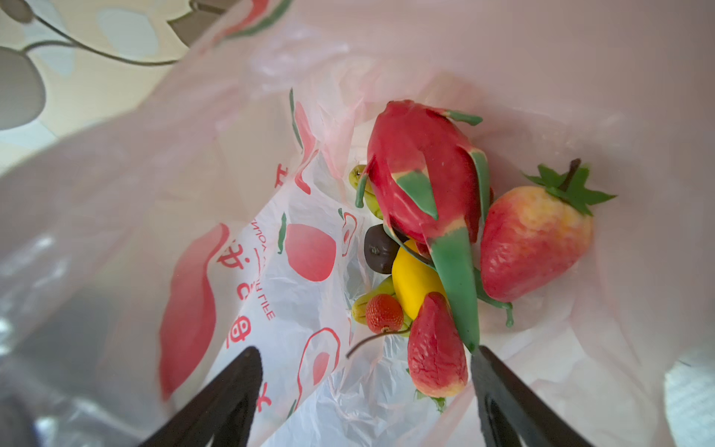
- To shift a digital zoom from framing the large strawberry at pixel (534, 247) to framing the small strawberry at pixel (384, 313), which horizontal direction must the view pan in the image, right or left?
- Left.
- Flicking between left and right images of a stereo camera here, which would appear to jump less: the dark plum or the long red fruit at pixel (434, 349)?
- The dark plum.
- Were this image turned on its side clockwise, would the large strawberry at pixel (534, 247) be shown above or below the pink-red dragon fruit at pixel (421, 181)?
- Below.
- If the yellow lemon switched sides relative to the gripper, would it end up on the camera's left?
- Yes.
